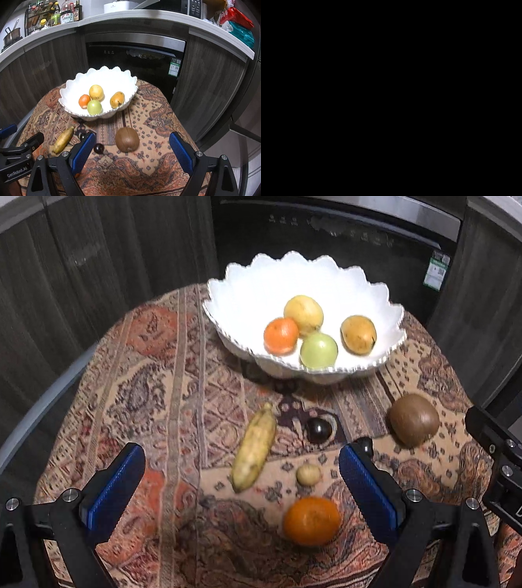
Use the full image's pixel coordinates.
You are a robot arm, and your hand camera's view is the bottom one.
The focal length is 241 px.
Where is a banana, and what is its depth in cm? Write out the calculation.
Location: (254, 453)
Edges: (240, 442), (269, 454)
Apparent span = sqrt((269 - 240)^2 + (454 - 442)^2) = 31 px
Actual span: about 3.0 cm
Depth = focal length * actual span / apparent span = 241 * 3.0 / 31 = 23.3 cm
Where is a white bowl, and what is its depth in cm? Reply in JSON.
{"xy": [251, 300], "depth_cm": 38.0}
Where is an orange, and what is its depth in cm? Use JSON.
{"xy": [311, 520], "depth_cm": 15.9}
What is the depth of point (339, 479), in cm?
21.2
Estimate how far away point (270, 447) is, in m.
0.24
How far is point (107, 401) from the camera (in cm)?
28.6
